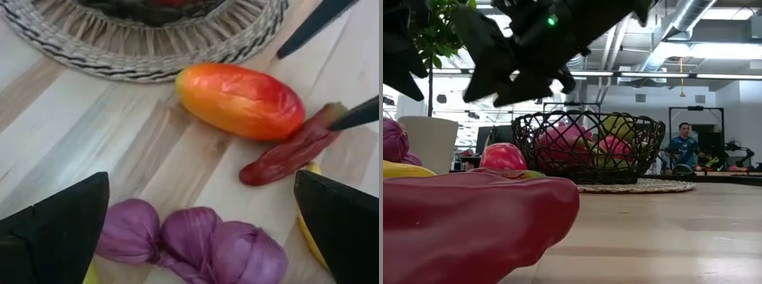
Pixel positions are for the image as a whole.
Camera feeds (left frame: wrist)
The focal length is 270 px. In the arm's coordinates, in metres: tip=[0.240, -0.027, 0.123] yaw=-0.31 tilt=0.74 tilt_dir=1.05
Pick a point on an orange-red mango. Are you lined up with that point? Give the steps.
Orange-red mango: at (240, 101)
Where the gripper would land, going straight down: (161, 215)
Gap right in the picture: about 0.057 m
Gap up in the picture: about 0.087 m
Picture right, in the arm's axes = (cos(yaw), sin(yaw)) = (cos(-0.31), sin(-0.31)) = (0.952, -0.305)
Picture up, in the arm's axes = (-sin(yaw), cos(yaw)) = (0.305, 0.952)
Move = gap right * picture right + gap up * picture up = 0.057 * (0.952, -0.305) + 0.087 * (0.305, 0.952) = (0.081, 0.065) m
Goal = tip + move = (0.240, -0.027) + (0.081, 0.065) = (0.321, 0.038) m
Length of the move = sqrt(0.081^2 + 0.065^2) = 0.104 m
Lined up (within 0.02 m)? 0.104 >= 0.02, so no
